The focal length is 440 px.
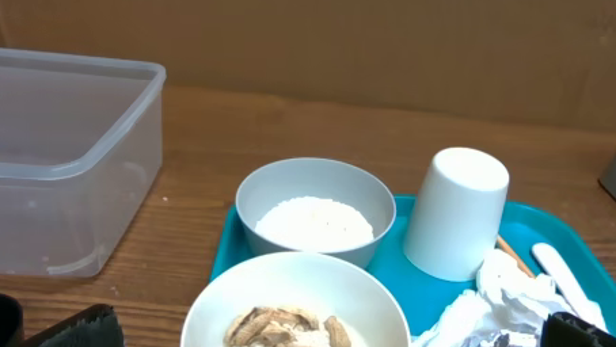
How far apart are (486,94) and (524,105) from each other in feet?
0.19

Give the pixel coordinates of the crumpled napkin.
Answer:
[509,288]

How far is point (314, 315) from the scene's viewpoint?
28.0cm

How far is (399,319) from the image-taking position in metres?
0.24

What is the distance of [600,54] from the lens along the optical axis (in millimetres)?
548

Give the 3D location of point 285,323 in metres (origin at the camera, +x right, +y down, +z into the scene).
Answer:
(-0.014, 0.094, 0.276)

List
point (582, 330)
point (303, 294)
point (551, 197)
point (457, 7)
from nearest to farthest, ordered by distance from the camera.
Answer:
point (582, 330), point (303, 294), point (551, 197), point (457, 7)

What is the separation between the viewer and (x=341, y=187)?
37.4 cm

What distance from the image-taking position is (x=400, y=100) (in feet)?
1.98

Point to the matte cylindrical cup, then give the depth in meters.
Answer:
(456, 212), 0.308 meters

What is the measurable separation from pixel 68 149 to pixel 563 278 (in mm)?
455

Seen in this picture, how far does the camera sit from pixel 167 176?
16.86 inches

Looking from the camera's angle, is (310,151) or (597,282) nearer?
(597,282)

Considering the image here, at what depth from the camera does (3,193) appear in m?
0.26

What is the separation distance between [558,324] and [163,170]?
401mm

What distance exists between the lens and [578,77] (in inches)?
22.28

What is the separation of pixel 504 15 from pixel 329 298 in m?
0.44

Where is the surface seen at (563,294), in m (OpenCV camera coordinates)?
(0.194, 0.092, 0.321)

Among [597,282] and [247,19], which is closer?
[597,282]
